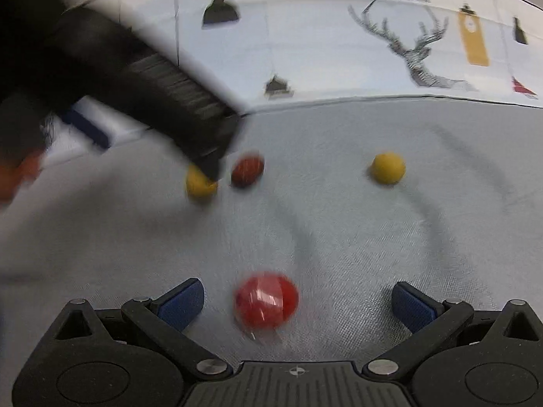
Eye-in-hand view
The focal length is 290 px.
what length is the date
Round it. 0.03 m
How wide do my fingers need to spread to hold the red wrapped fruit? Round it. 0.03 m
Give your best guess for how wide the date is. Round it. 0.02 m
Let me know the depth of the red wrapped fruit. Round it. 0.13 m
